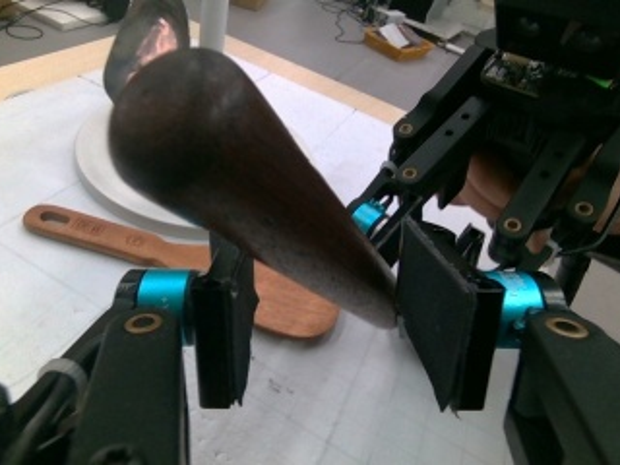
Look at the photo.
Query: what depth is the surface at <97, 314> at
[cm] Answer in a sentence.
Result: The surface at <97, 314> is at a depth of 24.1 cm.
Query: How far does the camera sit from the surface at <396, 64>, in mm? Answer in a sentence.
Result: Measured from the camera, the surface at <396, 64> is 2374 mm away.
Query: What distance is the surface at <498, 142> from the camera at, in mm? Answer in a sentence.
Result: The surface at <498, 142> lies at roughly 182 mm from the camera.
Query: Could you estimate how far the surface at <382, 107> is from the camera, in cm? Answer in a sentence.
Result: From the viewpoint of this photo, the surface at <382, 107> is 57.7 cm away.
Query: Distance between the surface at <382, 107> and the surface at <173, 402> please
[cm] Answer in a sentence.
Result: As the crow flies, the surface at <382, 107> to the surface at <173, 402> is 57.2 cm.
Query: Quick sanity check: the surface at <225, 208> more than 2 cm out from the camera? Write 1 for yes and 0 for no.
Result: 1
